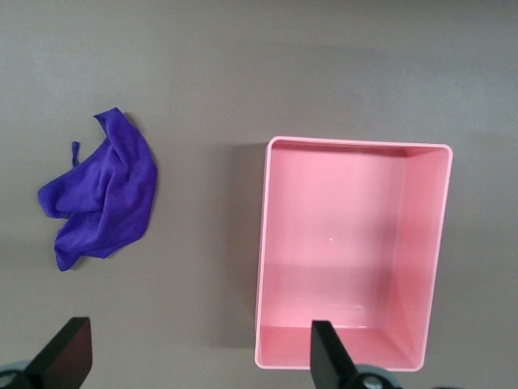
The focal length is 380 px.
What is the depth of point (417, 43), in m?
0.550
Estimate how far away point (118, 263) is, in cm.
59.2
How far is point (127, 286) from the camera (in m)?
0.598
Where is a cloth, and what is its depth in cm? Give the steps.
Location: (102, 191)
Edges: (40, 205), (156, 167)
Size in pixels = √((156 - 40)² + (205 - 167)²) = 122 px
Physical size ≈ 18.0 cm
Distance = focal length · physical size / size in pixels = 380 · 18.0 / 122 = 56.1 cm
